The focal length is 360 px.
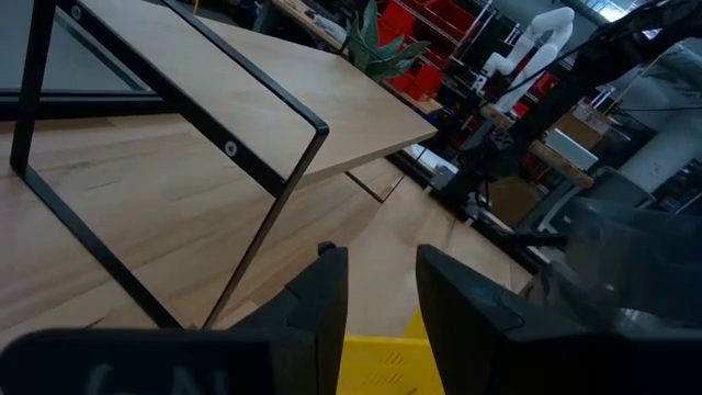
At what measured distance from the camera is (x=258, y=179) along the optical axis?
0.180m

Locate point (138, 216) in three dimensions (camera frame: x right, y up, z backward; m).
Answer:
(-0.180, -0.013, -0.295)

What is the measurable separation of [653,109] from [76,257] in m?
4.351

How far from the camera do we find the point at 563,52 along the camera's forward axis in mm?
2026

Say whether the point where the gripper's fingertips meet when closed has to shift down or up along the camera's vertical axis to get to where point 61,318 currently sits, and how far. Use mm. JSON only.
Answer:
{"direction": "down", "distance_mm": 50}

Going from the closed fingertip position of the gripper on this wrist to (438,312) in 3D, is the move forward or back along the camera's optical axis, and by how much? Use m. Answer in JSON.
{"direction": "back", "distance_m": 0.024}

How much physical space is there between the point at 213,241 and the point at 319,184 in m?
0.222

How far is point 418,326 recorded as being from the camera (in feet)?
1.111

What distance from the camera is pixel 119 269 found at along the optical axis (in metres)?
0.250

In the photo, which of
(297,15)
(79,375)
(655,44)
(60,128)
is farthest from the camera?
(297,15)

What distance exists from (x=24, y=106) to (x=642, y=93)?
4331mm

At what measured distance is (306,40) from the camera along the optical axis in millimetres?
2652

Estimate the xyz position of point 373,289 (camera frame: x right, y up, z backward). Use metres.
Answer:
(0.022, -0.099, -0.400)

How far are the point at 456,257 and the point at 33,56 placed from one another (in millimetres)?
555

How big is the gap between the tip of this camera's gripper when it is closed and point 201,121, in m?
0.135

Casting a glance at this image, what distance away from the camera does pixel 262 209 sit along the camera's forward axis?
397 millimetres

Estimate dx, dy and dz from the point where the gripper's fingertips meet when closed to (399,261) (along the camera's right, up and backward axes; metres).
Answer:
(0.052, -0.062, -0.368)

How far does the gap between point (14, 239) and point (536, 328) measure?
11.83 inches

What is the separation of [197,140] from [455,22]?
3.802 m

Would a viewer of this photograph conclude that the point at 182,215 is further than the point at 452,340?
Yes

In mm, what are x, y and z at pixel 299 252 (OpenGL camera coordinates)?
(-57, -54, -377)

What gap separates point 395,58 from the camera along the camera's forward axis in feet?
2.229

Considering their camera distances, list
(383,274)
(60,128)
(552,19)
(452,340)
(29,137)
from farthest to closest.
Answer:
(552,19) → (383,274) → (60,128) → (29,137) → (452,340)

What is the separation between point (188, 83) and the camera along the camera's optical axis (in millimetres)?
197

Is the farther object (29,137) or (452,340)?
(29,137)

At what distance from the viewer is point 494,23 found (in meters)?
3.475
